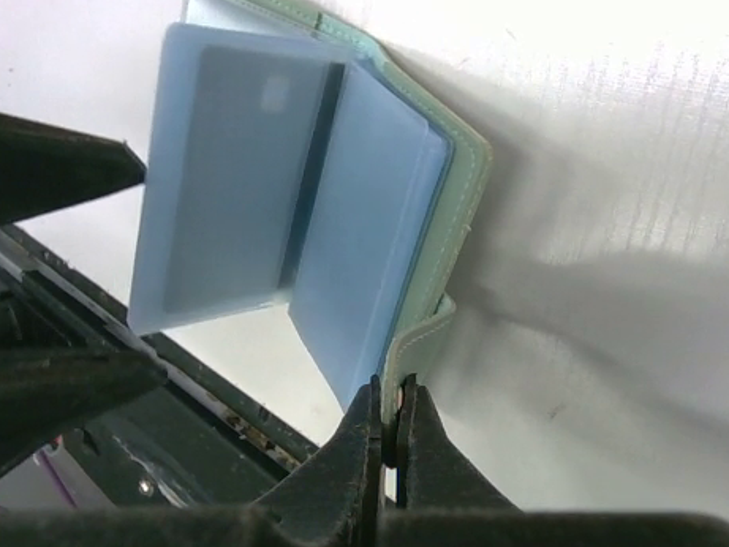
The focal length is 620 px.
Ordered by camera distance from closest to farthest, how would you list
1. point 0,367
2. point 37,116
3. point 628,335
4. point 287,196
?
point 0,367, point 628,335, point 287,196, point 37,116

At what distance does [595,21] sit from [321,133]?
8.3 centimetres

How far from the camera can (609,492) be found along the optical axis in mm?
164

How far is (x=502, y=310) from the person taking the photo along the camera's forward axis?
0.181m

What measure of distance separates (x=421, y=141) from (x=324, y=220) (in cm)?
5.4

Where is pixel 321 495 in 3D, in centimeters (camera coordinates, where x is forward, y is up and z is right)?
(8.2, -3.0, -0.6)

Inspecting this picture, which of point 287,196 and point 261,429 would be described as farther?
point 261,429

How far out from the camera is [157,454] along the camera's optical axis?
37.5 centimetres

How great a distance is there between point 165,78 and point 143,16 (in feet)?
0.539

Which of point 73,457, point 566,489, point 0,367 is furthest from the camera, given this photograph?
point 73,457

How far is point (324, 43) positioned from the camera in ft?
0.594

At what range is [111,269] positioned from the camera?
14.68 inches

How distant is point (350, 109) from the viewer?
182 millimetres

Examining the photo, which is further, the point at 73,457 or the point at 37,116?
the point at 73,457

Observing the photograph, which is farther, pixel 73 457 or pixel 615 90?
pixel 73 457

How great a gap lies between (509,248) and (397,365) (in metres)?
0.055

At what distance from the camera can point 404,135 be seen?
0.158m

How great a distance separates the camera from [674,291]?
0.144 metres

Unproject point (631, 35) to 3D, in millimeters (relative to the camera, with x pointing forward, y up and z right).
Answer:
(143, 56, 62)

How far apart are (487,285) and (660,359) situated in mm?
54

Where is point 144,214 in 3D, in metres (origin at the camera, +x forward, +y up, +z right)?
(0.170, 0.015, -0.057)

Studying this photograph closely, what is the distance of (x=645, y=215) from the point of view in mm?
146

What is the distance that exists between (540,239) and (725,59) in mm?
61
